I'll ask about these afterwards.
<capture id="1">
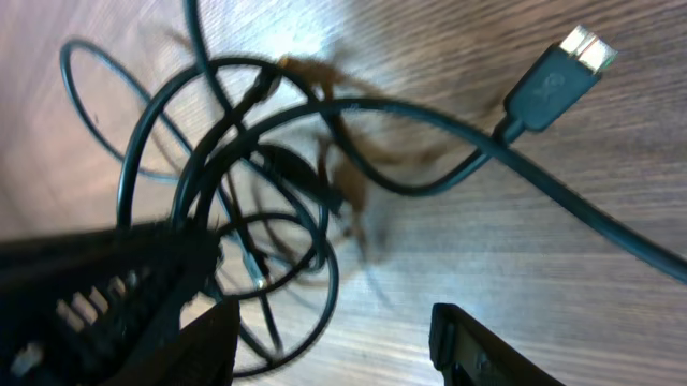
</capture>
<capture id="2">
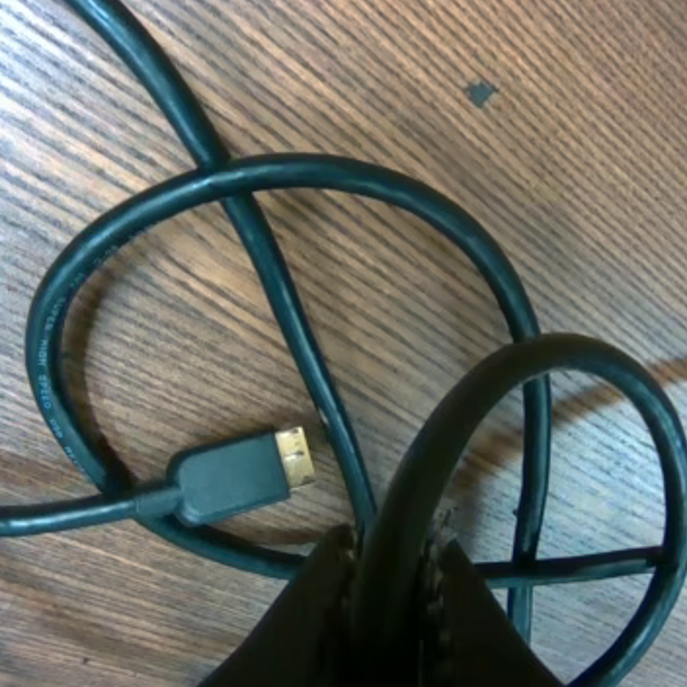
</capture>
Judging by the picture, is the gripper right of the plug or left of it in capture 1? left
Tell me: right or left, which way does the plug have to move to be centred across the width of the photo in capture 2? right
